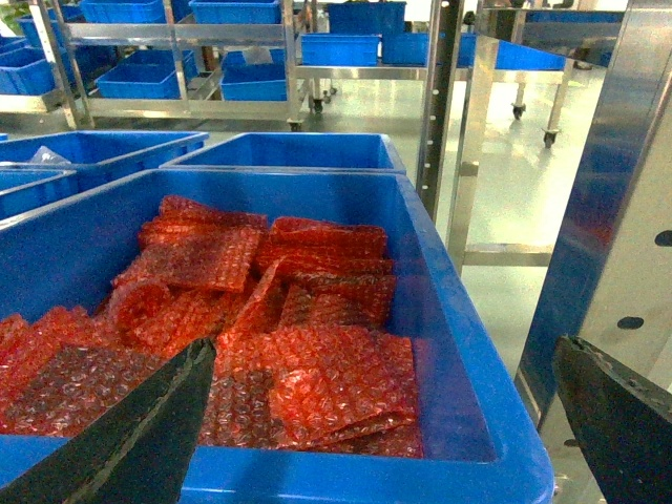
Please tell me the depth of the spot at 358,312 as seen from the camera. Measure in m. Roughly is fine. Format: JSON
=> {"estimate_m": 0.44}
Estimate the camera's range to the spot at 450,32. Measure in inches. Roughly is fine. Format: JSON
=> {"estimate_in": 28}
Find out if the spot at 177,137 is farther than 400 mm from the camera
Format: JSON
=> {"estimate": true}
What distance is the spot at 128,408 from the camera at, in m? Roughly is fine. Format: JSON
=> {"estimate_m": 0.07}
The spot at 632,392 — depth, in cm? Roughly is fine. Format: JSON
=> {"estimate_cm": 8}
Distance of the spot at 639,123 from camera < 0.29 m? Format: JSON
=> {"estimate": true}
